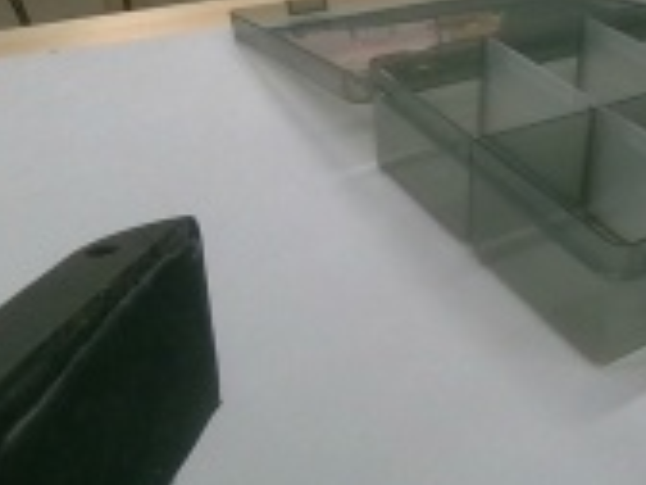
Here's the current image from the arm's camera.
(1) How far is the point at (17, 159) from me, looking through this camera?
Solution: about 12.6 inches
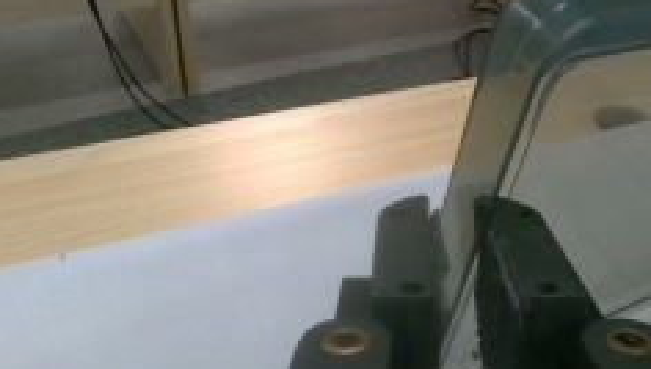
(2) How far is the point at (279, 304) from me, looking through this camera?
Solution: about 9.6 inches
